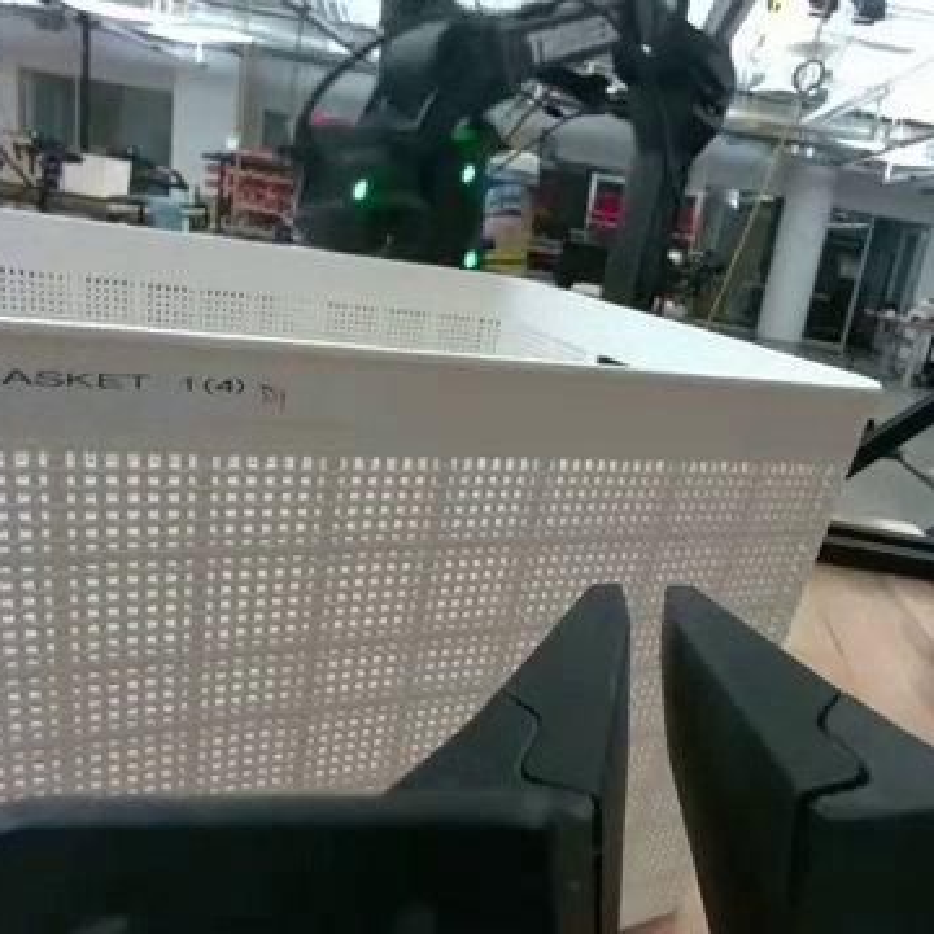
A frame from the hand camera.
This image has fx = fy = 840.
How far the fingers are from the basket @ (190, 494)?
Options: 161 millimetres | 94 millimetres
94 millimetres
